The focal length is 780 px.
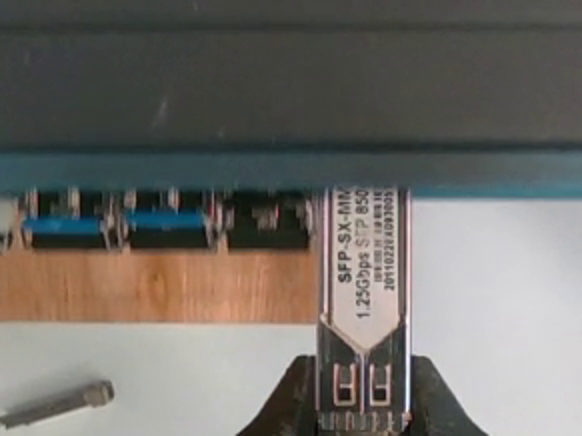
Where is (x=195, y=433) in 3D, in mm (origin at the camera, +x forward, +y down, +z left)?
(414, 114, 50)

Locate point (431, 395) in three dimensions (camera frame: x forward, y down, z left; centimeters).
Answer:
(11.5, 2.7, -2.1)

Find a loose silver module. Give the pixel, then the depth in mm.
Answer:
[59, 403], 415 mm

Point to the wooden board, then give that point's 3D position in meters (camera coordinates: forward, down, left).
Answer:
(129,287), at (0.411, 0.036, 0.082)

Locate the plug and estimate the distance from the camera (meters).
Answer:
(363, 283), 0.123 meters

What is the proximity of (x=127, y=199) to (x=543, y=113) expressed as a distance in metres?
0.059

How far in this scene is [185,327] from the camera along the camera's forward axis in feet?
1.368

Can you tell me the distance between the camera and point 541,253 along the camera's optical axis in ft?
1.331

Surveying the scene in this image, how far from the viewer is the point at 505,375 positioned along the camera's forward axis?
15.86 inches

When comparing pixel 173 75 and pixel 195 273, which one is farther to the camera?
pixel 195 273

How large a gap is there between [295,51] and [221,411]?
13.20 inches

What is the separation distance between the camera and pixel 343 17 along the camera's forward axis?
104 mm

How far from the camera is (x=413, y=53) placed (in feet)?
0.336

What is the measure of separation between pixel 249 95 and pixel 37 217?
0.120 ft

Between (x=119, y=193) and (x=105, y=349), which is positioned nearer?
(x=119, y=193)

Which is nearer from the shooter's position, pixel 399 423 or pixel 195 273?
pixel 399 423

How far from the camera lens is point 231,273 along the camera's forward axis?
408mm

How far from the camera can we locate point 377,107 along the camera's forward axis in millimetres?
102

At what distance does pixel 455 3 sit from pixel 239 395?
0.338 m

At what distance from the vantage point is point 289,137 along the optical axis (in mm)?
104
